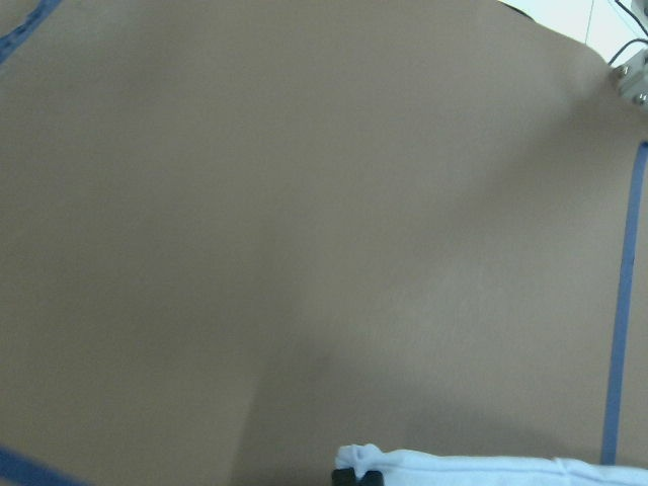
the spot at pixel column 396, row 219 z distance from camera ... 0.276 metres.
the spot at pixel column 345, row 105 camera distance ... 0.297 metres.
lens-to-spot at pixel column 580, row 185 distance ... 0.339 metres.
line length the spot at pixel column 345, row 105 to the spot at pixel column 37, row 152 ... 0.172 metres.
more remote of the spot at pixel column 28, row 185 and the spot at pixel column 319, row 112 ... The spot at pixel column 319, row 112.
the spot at pixel column 37, row 152 distance from viewpoint ... 0.225 metres.
